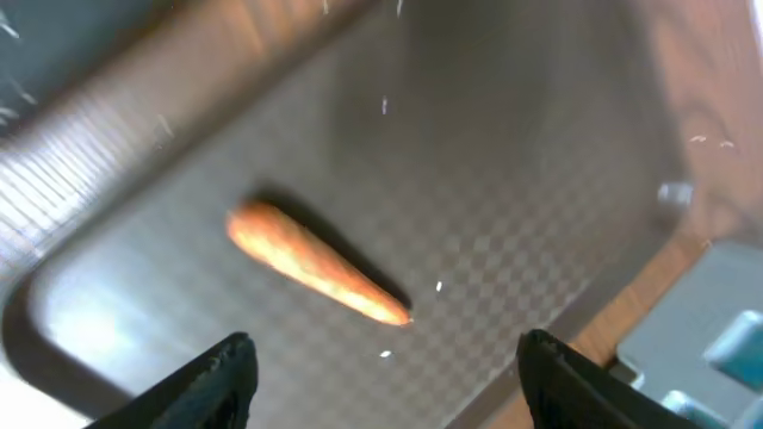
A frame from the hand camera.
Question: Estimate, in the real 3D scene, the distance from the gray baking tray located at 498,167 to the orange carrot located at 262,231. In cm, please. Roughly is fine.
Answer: It comes to 16 centimetres.

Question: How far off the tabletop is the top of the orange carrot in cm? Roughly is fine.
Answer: It reaches 2 centimetres.

